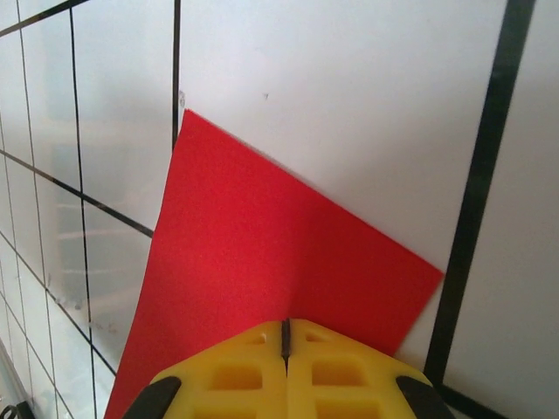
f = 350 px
(1) Between the spot at (513, 119) and the spot at (257, 270), which is at greater depth?
(a) the spot at (513, 119)
(b) the spot at (257, 270)
Solution: (b) the spot at (257, 270)
(2) How far is the sheet near (263, 263) located from the spot at (257, 270) (centimetres)?
Solution: 0.4 cm
(3) How far into the scene is the sheet near (263, 263), counting from the camera?
(a) 10.1 cm
(b) 21.6 cm
Solution: (a) 10.1 cm
(4) Is the spot at (113, 147) located more distant from the camera compared to the spot at (395, 236)?
(a) No
(b) Yes
Solution: (b) Yes
(5) Work out how much farther the spot at (191, 188) lies from the camera than the spot at (410, 72) does.
(a) 2.5 cm
(b) 5.3 cm
Solution: (b) 5.3 cm
(6) Let me know the depth of the spot at (125, 82).
(a) 48.4 cm
(b) 14.5 cm
(c) 26.5 cm
Solution: (b) 14.5 cm
(7) how far is the spot at (513, 119) from the spot at (410, 72) in real life
(a) 2.0 cm
(b) 3.8 cm
Solution: (a) 2.0 cm
